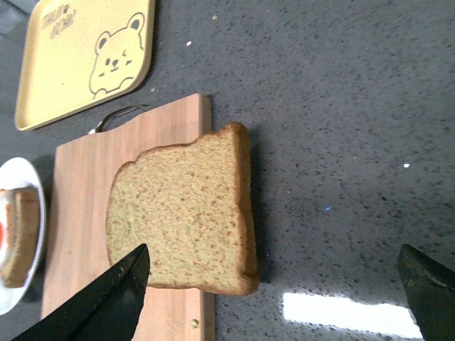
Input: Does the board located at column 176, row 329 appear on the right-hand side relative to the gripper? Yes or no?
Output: no
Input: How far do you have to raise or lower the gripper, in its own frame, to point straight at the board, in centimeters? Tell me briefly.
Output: Moving 14.1cm down aligns it.
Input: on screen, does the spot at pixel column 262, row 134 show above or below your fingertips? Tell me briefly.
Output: The spot at pixel column 262, row 134 appears above the fingertips in the image.
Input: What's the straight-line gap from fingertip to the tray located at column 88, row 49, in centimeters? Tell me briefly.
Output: 42.9cm away.
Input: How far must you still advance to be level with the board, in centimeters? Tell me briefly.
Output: Close to 6.8cm.
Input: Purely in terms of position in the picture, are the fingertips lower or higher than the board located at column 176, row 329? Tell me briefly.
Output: In the picture, the fingertips appear higher than the board located at column 176, row 329.
